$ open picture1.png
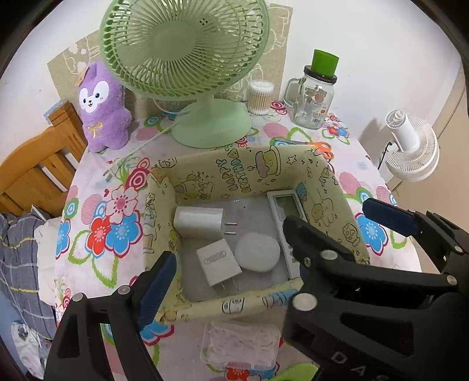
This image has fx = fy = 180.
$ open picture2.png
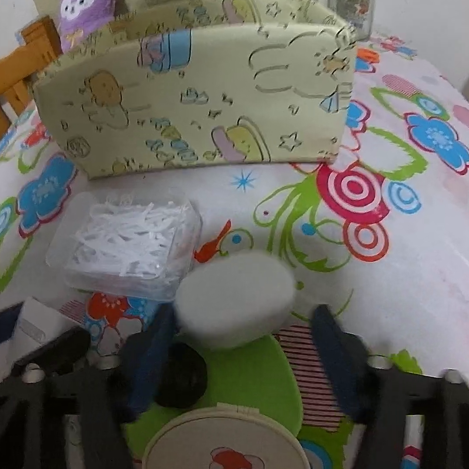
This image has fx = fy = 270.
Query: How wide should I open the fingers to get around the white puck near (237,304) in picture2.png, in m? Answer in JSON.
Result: {"value_m": 0.054}
